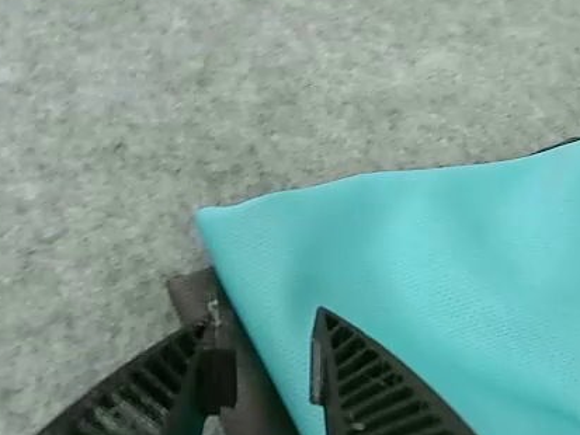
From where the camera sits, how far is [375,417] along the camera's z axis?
99mm

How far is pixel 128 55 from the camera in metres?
0.20

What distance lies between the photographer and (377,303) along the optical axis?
6.50 inches

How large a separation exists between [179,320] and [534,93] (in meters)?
0.20

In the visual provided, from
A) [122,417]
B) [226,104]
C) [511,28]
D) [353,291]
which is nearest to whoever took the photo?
[122,417]

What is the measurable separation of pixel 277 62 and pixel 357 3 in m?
0.06

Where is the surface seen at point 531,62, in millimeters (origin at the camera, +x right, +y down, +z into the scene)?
(108, -70, 294)

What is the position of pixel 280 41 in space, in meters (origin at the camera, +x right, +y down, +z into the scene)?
(-0.004, -0.065, 0.236)

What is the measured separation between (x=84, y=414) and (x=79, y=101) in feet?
0.39

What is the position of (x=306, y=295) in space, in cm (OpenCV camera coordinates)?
(0.4, 2.0, 16.0)

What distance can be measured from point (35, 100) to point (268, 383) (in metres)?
0.10

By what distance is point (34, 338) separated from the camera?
6.06 inches

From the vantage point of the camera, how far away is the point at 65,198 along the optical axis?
0.17 metres

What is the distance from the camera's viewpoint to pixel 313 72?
23.5 cm

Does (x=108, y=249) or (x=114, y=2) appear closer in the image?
(x=108, y=249)

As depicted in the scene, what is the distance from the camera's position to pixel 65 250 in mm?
167

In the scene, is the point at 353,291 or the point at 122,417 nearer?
the point at 122,417

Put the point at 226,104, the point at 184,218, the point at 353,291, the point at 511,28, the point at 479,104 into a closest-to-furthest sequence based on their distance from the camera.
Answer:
the point at 353,291 → the point at 184,218 → the point at 226,104 → the point at 479,104 → the point at 511,28

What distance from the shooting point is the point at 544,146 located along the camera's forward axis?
27.0 cm

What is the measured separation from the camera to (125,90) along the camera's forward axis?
0.650 feet

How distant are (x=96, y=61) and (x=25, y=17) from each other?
2.5 cm

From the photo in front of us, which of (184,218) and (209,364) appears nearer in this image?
(209,364)

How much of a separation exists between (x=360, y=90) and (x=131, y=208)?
10.4 cm
